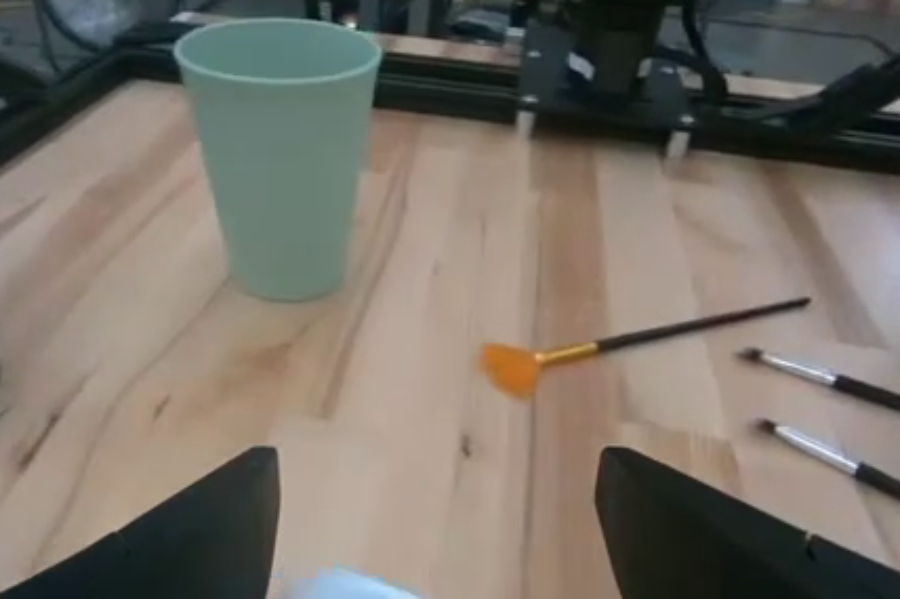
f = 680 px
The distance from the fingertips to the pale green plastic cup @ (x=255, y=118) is 7.4 inches.
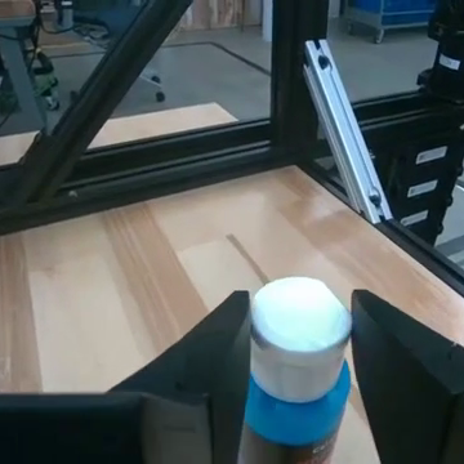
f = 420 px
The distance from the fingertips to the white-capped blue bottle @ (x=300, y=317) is 0.3 inches.
